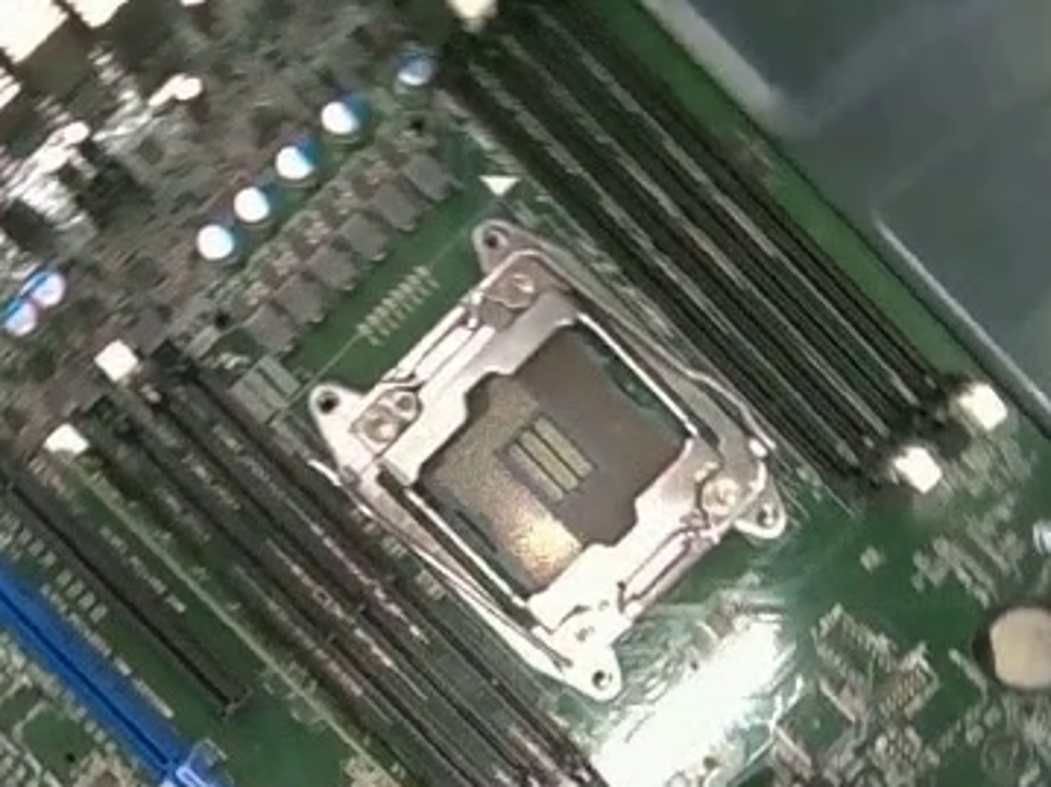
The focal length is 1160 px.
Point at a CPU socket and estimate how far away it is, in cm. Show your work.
Pixel: (540, 452)
Edge pixels: (427, 335), (679, 575)
Apparent size = sqrt((679 - 427)^2 + (575 - 335)^2) = 348 px
True size ≈ 8.3 cm
Distance = focal length * true size / apparent size = 1160 * 8.3 / 348 = 27.7 cm
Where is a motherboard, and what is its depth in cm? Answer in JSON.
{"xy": [379, 481], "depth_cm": 27.8}
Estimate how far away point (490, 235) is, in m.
0.278
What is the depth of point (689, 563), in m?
0.277
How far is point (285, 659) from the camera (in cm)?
28.1
